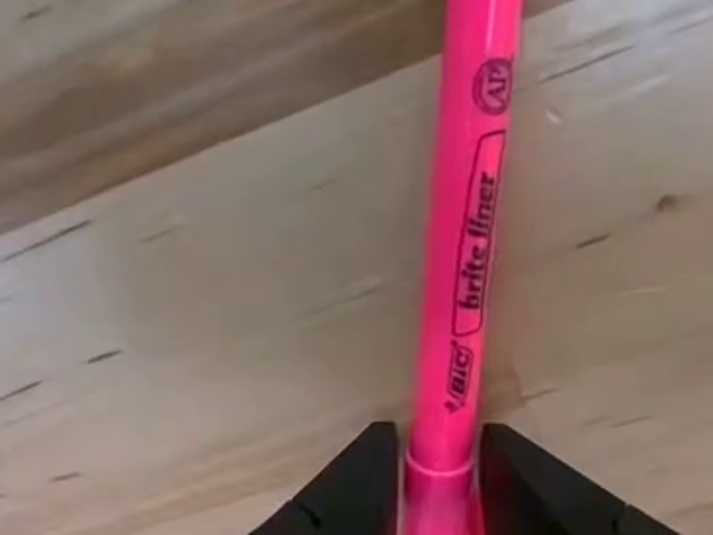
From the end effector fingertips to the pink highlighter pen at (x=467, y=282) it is 0.033 metres.
